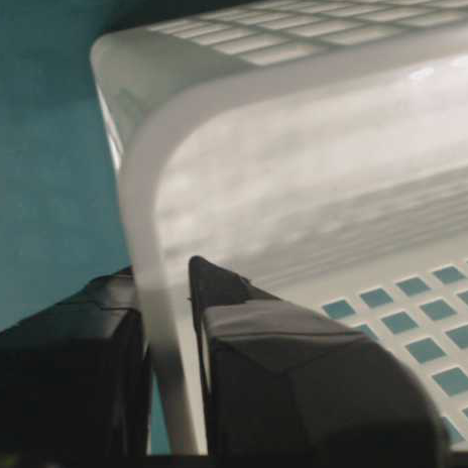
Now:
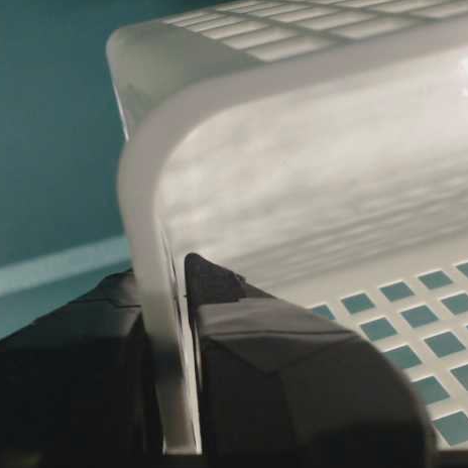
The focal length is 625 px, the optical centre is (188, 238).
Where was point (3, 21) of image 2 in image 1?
[46, 75]
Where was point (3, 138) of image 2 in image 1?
[38, 208]
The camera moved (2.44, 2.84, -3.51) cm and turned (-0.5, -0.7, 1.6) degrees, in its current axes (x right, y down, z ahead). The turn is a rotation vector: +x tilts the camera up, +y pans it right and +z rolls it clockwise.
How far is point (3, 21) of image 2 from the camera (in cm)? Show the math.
Same point in image 1: (46, 75)
Lens distortion: small
With the camera's turn undone = (46, 75) rotated by (0.5, 0.7, -1.6) degrees = (49, 74)
Parallax in y = 74 − 21 = 53 px
Pixels from centre = 74 − 238 = -164 px
Depth = (focal length × move down − pixels from centre × move ahead) / parallax = (625 × 2.84 − (-164) × (-3.51)) / 53 = (1775 − 575.64) / 53 = 1199.36 / 53 = 22.6 cm
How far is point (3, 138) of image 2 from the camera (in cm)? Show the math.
Same point in image 1: (38, 208)
Lens distortion: small
With the camera's turn undone = (38, 208) rotated by (0.5, 0.7, -1.6) degrees = (45, 207)
Parallax in y = 207 − 138 = 69 px
Pixels from centre = 207 − 238 = -31 px
Depth = (focal length × move down − pixels from centre × move ahead) / parallax = (625 × 2.84 − (-31) × (-3.51)) / 69 = (1775 − 108.81) / 69 = 1666.19 / 69 = 24.1 cm
